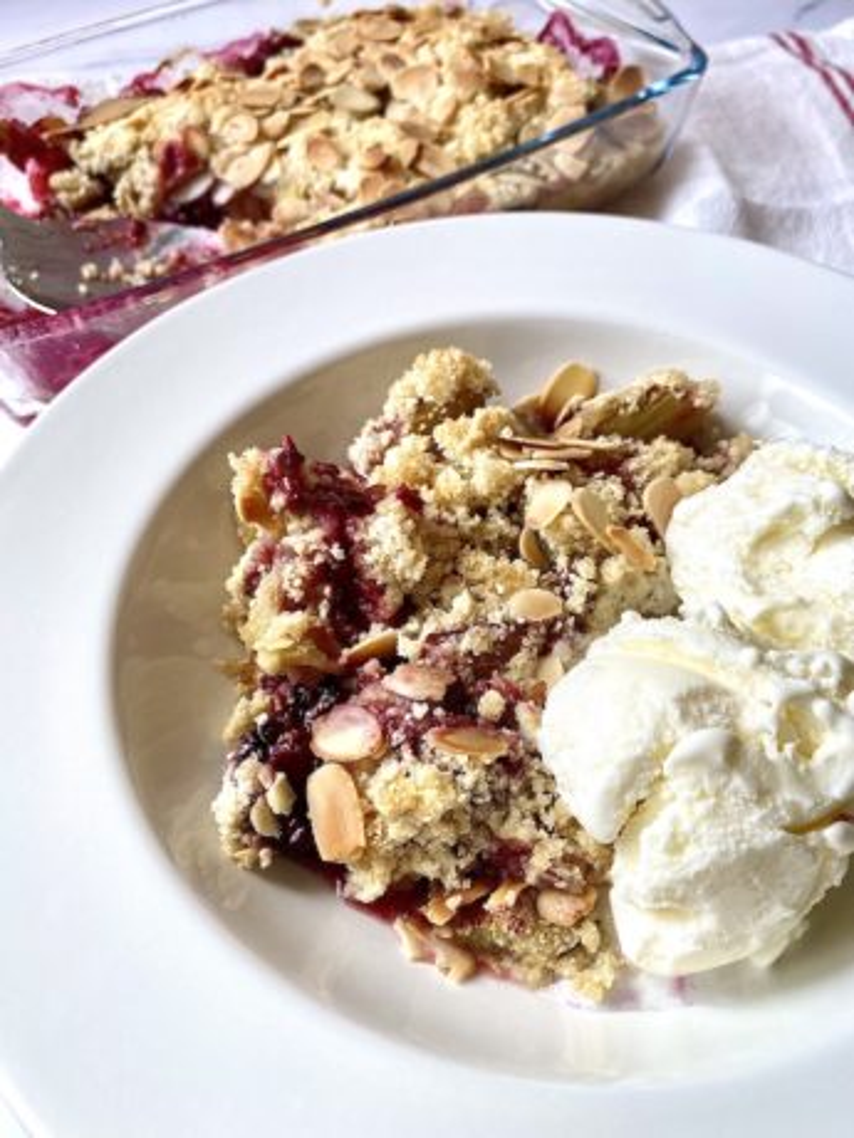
need width of the toasted almond slice at 335,812 about 0.009 metres
0.083 metres wide hole, the crumble dessert at 451,646 pass or not
True or false? false
What's the real length of the toasted almond slice at 335,812, longest dimension? about 0.018 metres
